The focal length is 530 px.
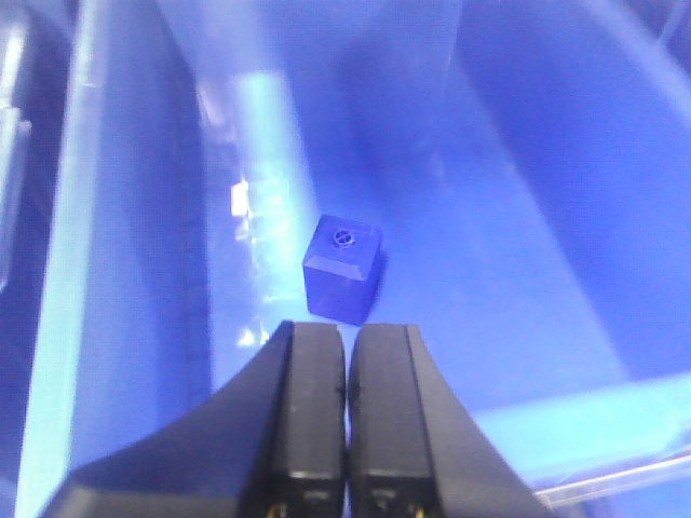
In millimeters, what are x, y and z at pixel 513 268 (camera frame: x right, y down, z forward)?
(144, 26, 428)

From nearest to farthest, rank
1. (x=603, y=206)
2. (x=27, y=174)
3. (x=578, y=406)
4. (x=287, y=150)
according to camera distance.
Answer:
(x=578, y=406), (x=27, y=174), (x=603, y=206), (x=287, y=150)

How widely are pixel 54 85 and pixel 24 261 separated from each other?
6.49 inches

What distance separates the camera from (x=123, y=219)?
30.3 centimetres

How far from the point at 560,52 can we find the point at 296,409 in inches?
15.48

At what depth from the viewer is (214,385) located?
37.6 centimetres

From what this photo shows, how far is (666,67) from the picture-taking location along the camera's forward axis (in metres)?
0.32

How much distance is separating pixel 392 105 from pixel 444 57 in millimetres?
93

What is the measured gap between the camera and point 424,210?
0.47 meters

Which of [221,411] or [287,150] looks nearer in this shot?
[221,411]

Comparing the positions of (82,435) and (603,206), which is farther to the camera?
(603,206)

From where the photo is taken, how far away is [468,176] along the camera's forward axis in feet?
1.61

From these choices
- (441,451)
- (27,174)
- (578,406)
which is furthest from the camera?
(27,174)

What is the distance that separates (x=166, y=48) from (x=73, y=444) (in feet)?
1.32

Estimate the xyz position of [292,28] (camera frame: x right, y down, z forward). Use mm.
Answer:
(-41, -207, 538)

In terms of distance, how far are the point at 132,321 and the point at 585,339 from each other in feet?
1.02

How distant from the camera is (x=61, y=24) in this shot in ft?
1.30

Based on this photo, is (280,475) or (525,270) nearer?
(280,475)

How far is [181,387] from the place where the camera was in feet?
1.18

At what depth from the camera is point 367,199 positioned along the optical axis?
477 mm

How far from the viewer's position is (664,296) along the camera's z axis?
1.090 feet

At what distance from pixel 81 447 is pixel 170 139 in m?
0.30

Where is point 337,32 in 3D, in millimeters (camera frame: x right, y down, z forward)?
(4, -208, 551)
